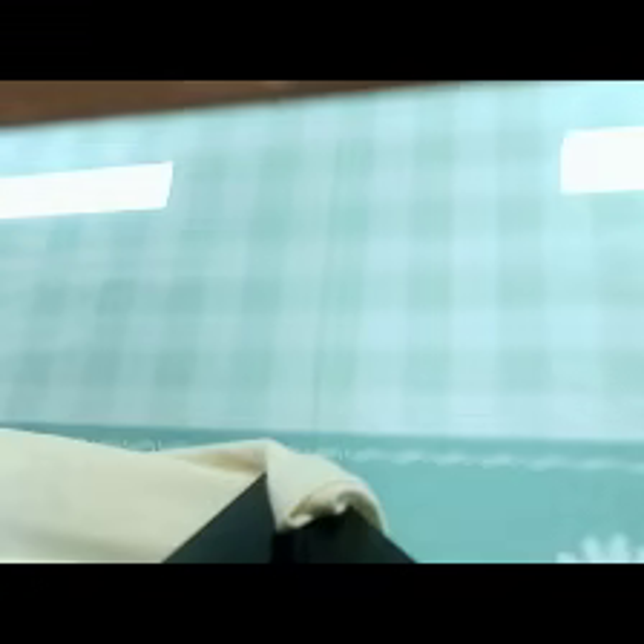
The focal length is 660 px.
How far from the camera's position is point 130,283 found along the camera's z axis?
0.689m

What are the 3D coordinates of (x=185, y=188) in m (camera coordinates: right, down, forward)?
(-0.103, -0.185, 0.718)

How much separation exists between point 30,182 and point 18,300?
0.155m

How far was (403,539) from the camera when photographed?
0.526 meters

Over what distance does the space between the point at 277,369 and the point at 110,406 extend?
16.9 centimetres

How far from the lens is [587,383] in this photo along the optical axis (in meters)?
0.537

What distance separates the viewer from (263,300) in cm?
64.0

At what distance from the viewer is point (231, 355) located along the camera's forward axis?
629mm

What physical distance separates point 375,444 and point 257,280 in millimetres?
203

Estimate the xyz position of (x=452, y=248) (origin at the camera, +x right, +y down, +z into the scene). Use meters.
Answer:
(0.161, -0.101, 0.612)

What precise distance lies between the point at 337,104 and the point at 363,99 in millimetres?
28

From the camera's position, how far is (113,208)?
2.397ft

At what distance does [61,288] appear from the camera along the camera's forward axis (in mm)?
708

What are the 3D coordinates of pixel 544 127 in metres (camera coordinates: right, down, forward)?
(0.252, -0.219, 0.628)

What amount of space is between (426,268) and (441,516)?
0.226m

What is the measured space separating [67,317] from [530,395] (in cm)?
46.1

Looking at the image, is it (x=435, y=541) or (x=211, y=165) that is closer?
(x=435, y=541)

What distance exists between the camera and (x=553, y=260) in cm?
58.2

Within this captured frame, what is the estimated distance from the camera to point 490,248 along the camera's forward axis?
601 mm
